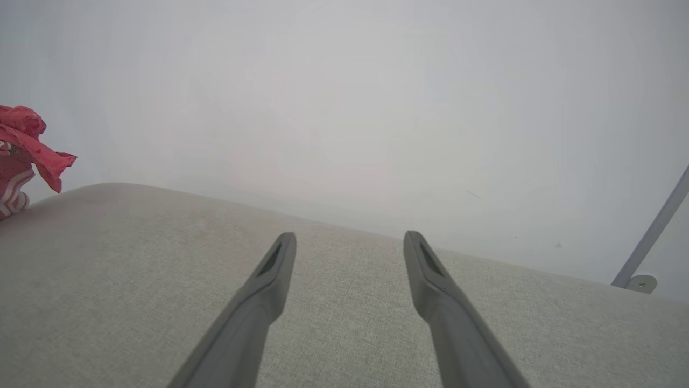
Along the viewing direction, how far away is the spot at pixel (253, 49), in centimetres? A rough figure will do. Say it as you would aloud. Forty-five centimetres.
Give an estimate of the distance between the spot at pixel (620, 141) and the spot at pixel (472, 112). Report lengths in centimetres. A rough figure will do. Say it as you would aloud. Twenty centimetres.
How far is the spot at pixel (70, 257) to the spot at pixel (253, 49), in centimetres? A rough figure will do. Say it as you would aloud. Forty centimetres.
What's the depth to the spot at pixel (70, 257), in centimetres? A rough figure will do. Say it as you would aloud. Twenty-nine centimetres.
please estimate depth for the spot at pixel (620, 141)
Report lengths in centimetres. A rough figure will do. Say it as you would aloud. Thirty-five centimetres.
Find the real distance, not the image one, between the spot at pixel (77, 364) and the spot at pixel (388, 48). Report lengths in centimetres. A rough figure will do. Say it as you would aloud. Forty-nine centimetres.
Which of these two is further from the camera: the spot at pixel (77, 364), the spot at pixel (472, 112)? The spot at pixel (472, 112).
